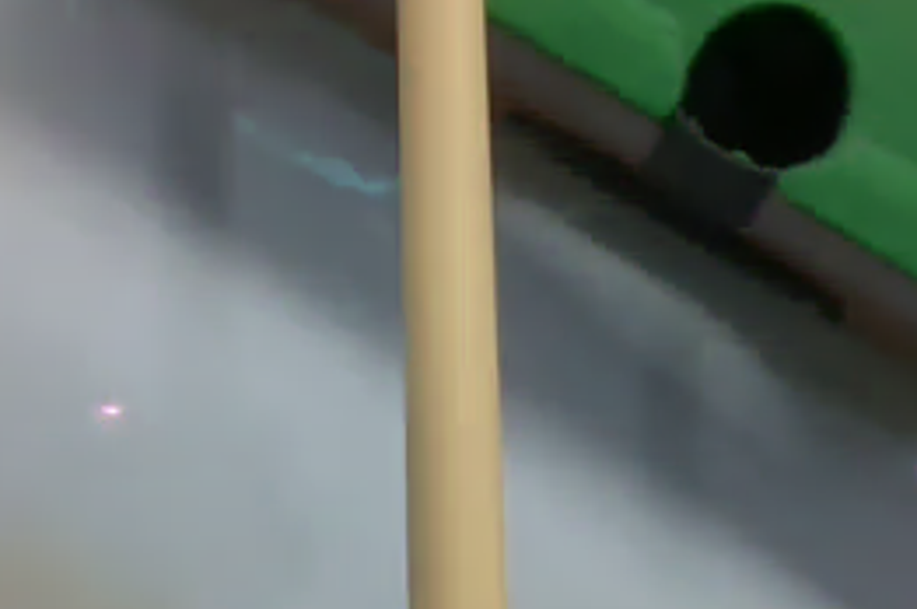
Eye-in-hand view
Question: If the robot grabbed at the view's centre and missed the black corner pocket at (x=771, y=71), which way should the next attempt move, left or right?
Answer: right

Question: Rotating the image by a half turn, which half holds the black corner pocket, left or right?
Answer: left

